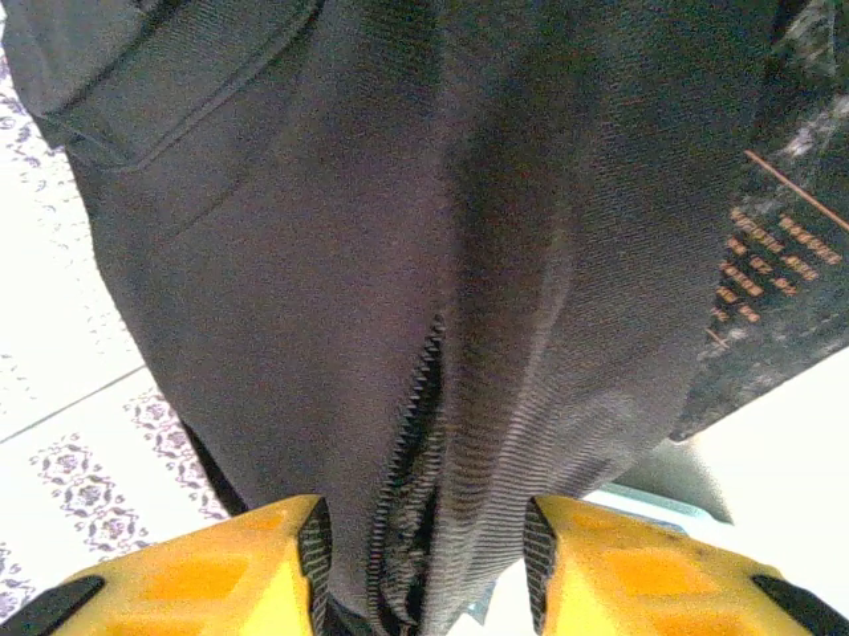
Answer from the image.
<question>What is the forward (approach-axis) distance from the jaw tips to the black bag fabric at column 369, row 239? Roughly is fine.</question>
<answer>0.09 m</answer>
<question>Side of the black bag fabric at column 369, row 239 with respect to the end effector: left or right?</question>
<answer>left</answer>
